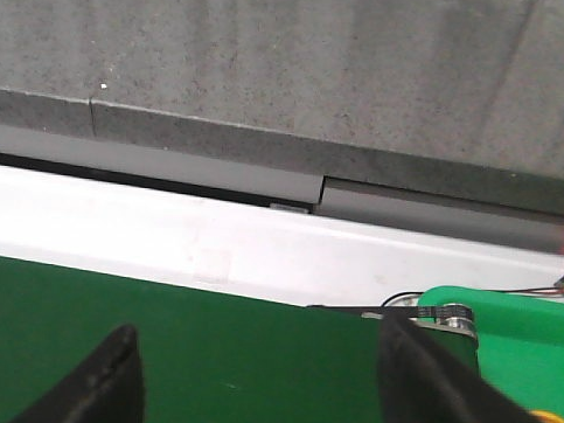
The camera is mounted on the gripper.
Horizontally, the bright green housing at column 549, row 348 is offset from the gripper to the right.
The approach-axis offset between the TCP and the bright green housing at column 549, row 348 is 30.4cm.
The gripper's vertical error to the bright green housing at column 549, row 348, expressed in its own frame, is 20.3cm down.
